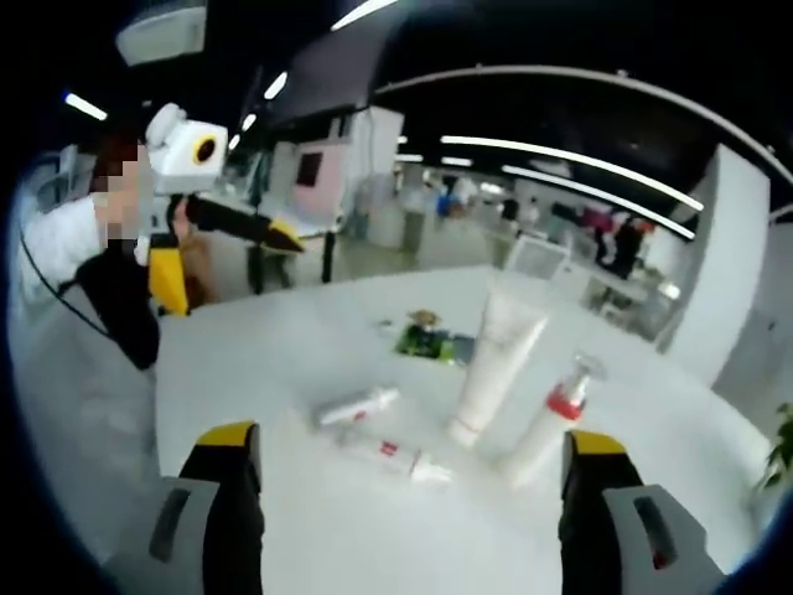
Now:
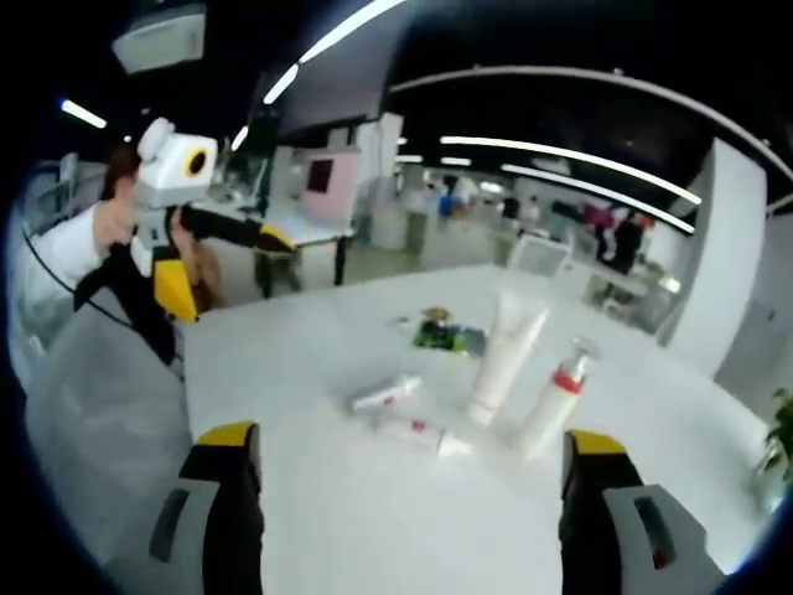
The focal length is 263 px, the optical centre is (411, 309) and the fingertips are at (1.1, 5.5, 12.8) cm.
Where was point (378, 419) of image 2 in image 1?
[346, 437]
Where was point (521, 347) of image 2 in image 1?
[514, 357]
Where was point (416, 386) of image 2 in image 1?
[394, 399]
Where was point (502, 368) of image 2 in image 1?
[492, 380]
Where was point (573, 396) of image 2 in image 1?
[570, 421]
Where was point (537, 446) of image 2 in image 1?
[528, 472]
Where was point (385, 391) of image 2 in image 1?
[358, 404]
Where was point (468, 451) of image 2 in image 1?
[447, 477]
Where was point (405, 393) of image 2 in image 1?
[380, 407]
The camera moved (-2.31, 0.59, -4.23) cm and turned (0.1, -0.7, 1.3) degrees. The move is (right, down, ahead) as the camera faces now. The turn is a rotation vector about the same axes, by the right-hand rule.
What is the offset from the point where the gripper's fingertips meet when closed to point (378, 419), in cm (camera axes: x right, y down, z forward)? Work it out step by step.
Same point in image 1: (346, 437)
Lens distortion: too large to triangulate
Depth by eye ≈ 29.7 cm
Right of the camera ≈ -4.0 cm
Down from the camera ≈ 13.3 cm
From the fingertips = (right, down, depth) − fingertips = (-4.0, 13.3, 29.7) − (1.1, 5.5, 12.8) = (-5.1, 7.8, 16.9) cm
If I closed now, would that point be between the fingertips? no
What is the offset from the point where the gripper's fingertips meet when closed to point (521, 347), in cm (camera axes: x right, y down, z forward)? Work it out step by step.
Same point in image 1: (514, 357)
Lens distortion: small
With the camera's turn undone = (514, 357) rotated by (-0.1, 0.7, -1.3) degrees = (519, 355)
Parallax in y = 355 − 347 = 8 px, too small to triangulate
Depth by eye ≈ 27.2 cm
Right of the camera ≈ 12.1 cm
Down from the camera ≈ 4.2 cm
From the fingertips = (right, down, depth) − fingertips = (12.1, 4.2, 27.2) − (1.1, 5.5, 12.8) = (11.0, -1.3, 14.4) cm
If I closed now, would that point be between the fingertips? no
